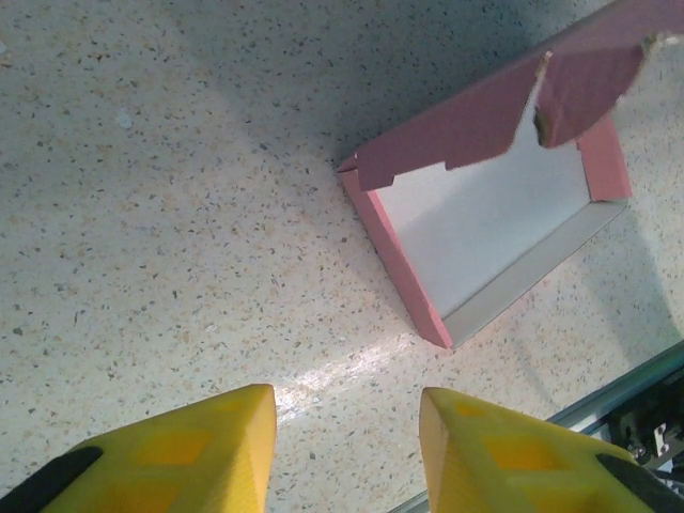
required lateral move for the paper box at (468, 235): Right
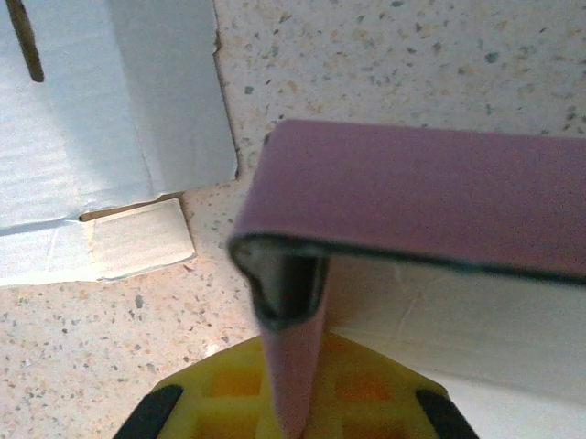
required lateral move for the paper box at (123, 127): Left
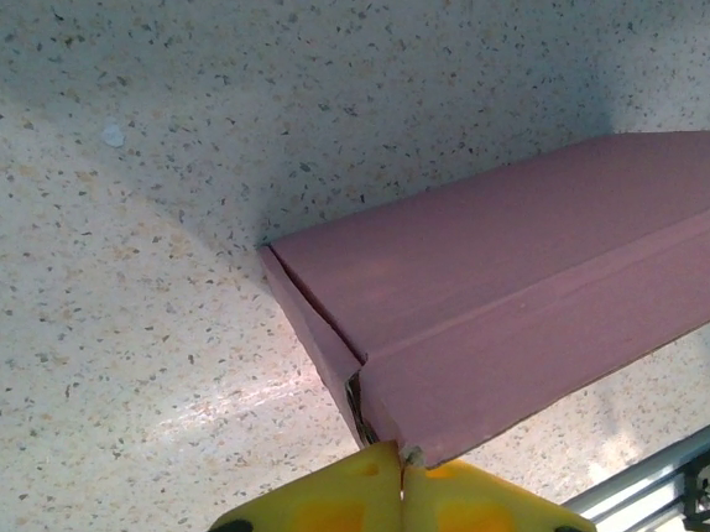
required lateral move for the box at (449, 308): Right
